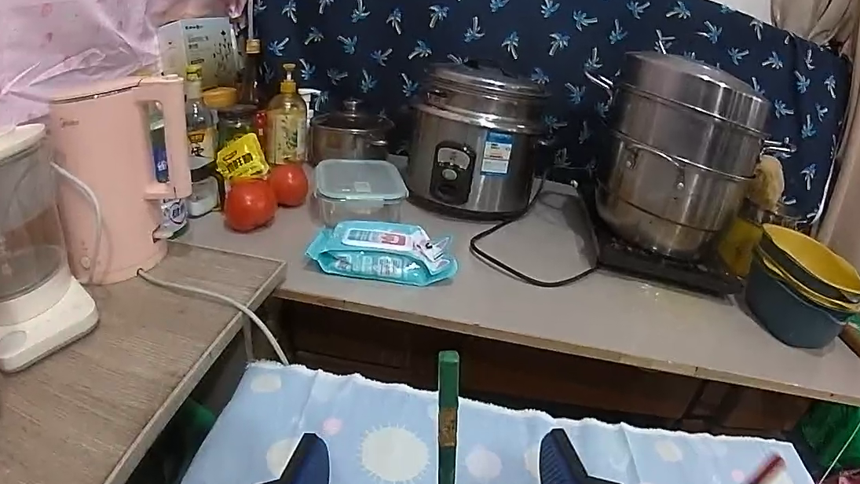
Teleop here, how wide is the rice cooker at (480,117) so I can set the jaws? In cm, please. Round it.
22
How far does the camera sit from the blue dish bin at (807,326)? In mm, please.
626
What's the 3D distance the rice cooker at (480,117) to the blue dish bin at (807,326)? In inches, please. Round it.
26
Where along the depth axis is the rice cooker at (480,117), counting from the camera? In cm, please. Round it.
76
